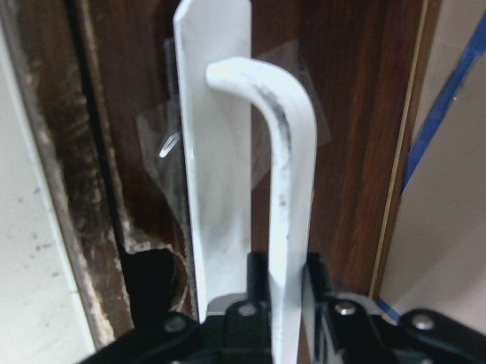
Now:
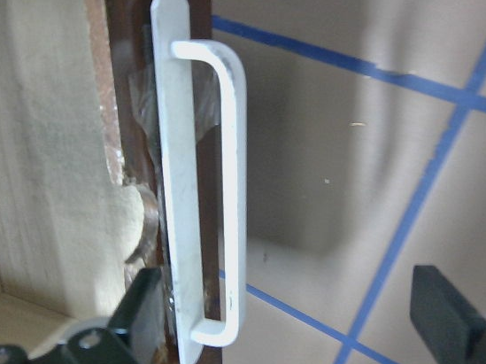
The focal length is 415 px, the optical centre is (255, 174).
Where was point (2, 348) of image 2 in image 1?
on the gripper
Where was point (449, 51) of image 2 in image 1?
out of view
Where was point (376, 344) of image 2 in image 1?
out of view
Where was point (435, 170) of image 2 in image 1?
out of view
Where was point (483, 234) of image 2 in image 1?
out of view
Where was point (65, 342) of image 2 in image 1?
on the gripper
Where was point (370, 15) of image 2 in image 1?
out of view
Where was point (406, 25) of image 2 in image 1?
out of view
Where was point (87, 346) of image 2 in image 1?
on the gripper
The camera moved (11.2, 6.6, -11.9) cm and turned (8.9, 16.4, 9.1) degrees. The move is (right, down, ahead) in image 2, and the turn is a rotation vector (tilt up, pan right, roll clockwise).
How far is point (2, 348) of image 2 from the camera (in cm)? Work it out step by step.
In image 1: it moves with the camera, so can't triangulate
Depth: about 9.3 cm
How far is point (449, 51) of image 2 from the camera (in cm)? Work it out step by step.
In image 1: out of view, so can't triangulate
Depth: about 26.3 cm
